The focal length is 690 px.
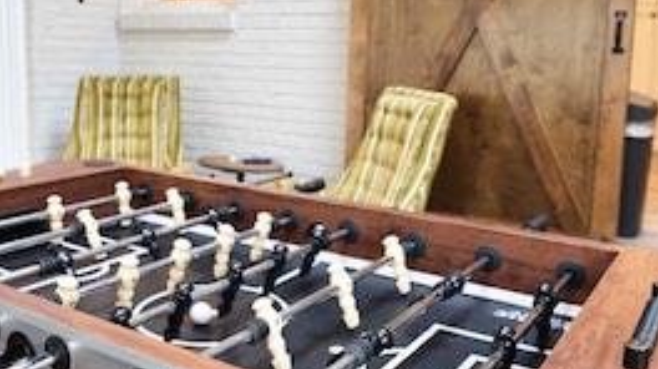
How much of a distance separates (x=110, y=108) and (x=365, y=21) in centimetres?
149

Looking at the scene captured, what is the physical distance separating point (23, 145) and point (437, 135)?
2.41m

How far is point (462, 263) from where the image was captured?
1268 mm

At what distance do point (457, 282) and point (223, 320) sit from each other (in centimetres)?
39

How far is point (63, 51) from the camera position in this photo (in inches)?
153

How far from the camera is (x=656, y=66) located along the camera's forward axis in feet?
15.6

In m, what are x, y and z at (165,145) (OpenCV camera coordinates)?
(-0.87, -0.21, 3.60)

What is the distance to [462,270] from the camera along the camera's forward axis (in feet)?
4.11

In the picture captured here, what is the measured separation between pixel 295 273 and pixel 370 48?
2049mm

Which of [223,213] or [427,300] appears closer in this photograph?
[427,300]

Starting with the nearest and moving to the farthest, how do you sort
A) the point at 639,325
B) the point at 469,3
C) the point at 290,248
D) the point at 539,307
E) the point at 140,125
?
the point at 639,325
the point at 539,307
the point at 290,248
the point at 469,3
the point at 140,125

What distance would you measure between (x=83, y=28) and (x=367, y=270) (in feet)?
11.0

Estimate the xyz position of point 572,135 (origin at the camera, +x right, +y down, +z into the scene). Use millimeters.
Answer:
(968, -198, 2767)

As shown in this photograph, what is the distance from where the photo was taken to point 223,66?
12.4 feet

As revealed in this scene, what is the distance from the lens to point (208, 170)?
12.0 feet

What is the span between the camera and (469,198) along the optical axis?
3057 mm

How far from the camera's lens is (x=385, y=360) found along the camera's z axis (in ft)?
3.20

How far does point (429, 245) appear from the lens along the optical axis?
51.4 inches

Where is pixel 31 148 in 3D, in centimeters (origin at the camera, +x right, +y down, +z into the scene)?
(-169, -21, 385)

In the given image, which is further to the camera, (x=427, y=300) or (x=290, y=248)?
(x=290, y=248)

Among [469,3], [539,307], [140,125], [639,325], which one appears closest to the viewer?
[639,325]

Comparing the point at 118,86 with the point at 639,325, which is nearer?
the point at 639,325

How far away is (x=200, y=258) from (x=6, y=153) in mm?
2899
